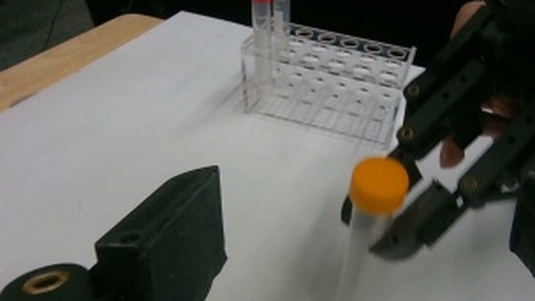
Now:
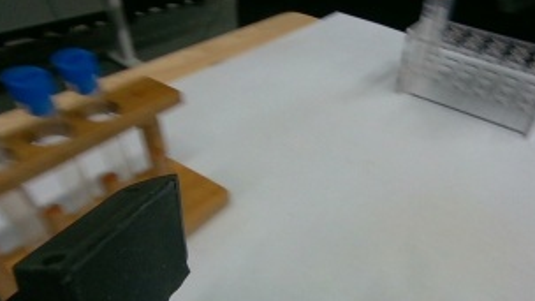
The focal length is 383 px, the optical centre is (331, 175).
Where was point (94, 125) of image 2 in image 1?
out of view
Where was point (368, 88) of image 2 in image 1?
[214, 112]
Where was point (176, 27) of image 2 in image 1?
[20, 23]
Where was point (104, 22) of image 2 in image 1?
out of view
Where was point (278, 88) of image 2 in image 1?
[99, 131]
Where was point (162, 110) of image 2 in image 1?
out of view
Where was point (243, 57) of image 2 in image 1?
[54, 90]
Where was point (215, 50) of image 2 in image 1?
[21, 80]
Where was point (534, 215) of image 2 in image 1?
hidden
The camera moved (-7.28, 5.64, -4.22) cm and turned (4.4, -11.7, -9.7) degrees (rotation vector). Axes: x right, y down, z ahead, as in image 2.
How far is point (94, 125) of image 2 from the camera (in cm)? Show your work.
Match in image 1: out of view, so can't triangulate
Estimated depth ~ 21.0 cm
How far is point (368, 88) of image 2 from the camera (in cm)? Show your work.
Match in image 1: (214, 112)
Lens distortion: small
Without the rotation = (214, 112) rotated by (-4.4, 11.7, 9.7) degrees = (305, 132)
Shift in x = 305 - 368 = -63 px
Pixels from centre = 305 - 331 = -26 px
Depth = (focal length * move right - pixels from centre * move ahead) / shift = (383 * (-7.28) - (-26) * (-4.22)) / (-63) = (-2788.24 - 109.72) / (-63) = -2897.96 / (-63) = 46.0 cm
